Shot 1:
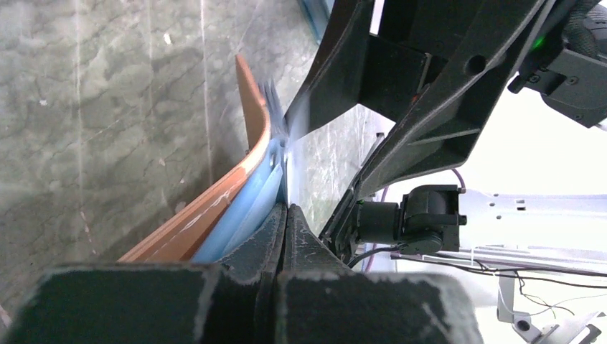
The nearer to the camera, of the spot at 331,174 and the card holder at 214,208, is the card holder at 214,208.
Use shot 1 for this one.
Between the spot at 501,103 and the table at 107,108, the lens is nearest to the table at 107,108.
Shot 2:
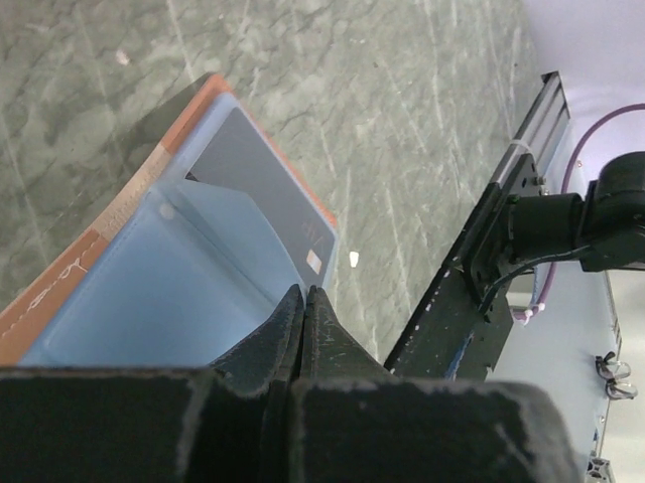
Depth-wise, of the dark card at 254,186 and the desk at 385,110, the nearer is the dark card.
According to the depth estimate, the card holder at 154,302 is 15.5 centimetres from the camera.
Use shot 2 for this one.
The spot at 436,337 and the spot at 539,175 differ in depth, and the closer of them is the spot at 436,337.
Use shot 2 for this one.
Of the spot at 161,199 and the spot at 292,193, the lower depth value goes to the spot at 161,199.
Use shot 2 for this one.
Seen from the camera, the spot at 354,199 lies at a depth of 27.1 centimetres.
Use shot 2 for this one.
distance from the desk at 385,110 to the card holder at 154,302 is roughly 20.8 centimetres
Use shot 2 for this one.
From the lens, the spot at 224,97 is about 18.5 centimetres away.
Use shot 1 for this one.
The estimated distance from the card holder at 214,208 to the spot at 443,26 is 15.4 centimetres.
